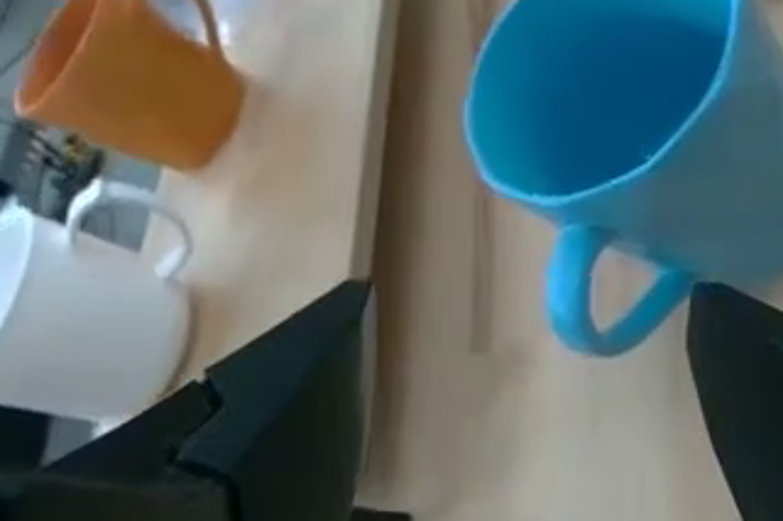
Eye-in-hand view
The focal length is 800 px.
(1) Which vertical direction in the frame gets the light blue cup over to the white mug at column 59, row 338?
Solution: Down.
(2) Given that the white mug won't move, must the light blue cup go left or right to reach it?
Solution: Left.
